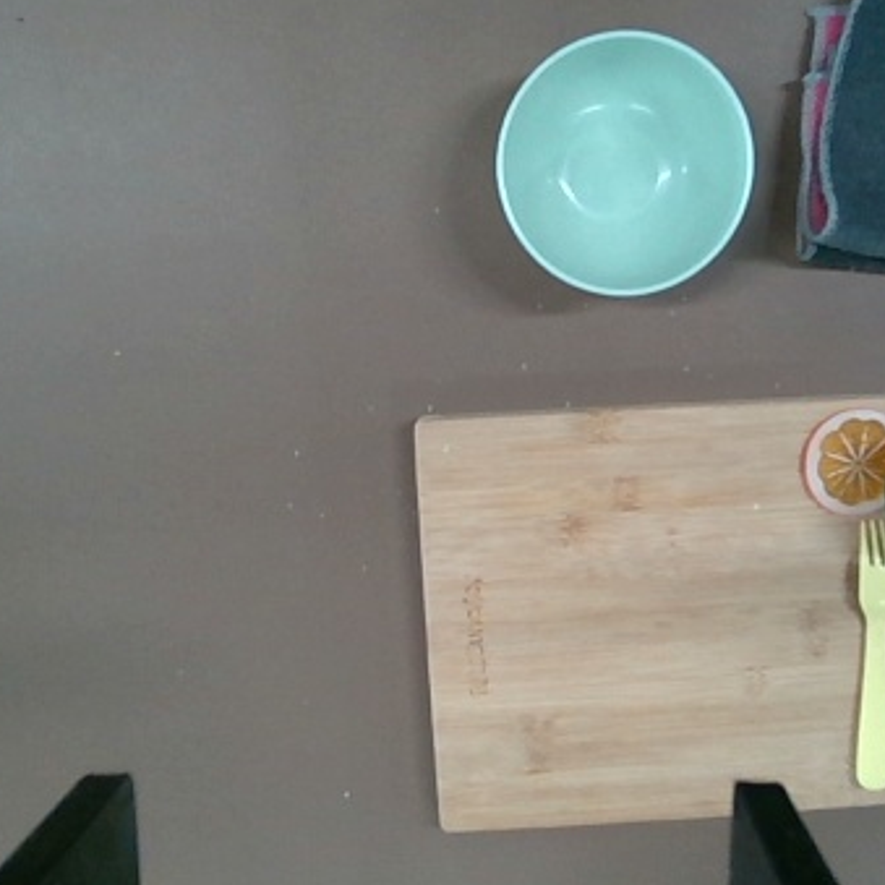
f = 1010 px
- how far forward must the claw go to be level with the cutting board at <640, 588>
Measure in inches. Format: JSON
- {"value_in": 14.9}
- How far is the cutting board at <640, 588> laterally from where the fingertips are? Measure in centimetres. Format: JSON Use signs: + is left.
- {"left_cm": -8.5}
